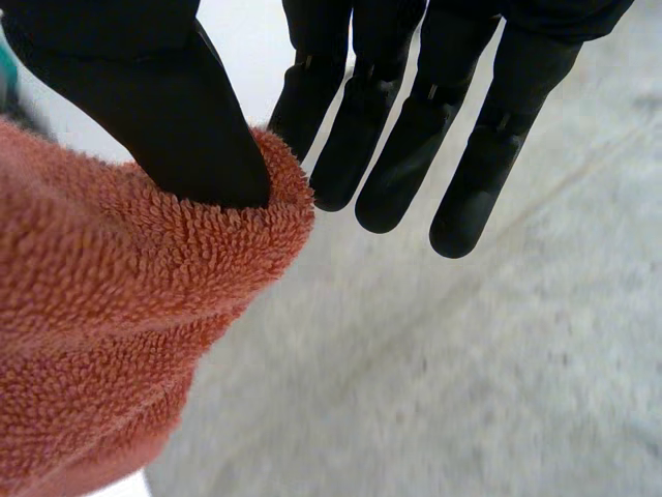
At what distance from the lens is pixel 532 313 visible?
582 millimetres

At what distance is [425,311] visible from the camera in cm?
62.0

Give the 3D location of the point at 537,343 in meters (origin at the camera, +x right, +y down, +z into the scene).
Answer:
(0.290, 0.135, 0.559)

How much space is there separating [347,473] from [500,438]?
201mm

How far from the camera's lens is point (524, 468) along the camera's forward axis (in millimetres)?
487

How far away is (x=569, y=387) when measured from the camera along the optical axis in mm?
521

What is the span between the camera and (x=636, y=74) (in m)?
0.764

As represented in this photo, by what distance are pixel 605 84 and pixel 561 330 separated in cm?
51.3

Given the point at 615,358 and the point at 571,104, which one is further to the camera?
the point at 571,104

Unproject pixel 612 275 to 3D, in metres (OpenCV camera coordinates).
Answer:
(0.413, 0.044, 0.583)

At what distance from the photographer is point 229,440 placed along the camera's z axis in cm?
59.2

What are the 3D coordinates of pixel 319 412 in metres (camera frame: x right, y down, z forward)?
(-0.012, 0.239, 0.580)

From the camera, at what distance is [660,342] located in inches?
20.64

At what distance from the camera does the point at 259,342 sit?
66.2cm

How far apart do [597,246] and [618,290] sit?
73mm

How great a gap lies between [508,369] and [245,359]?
15.37 inches

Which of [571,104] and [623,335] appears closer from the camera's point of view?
[623,335]

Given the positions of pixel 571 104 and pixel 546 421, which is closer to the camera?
pixel 546 421

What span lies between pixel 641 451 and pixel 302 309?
47.3 cm

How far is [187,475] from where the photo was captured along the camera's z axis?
58.0cm

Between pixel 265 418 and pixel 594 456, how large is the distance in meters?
0.423
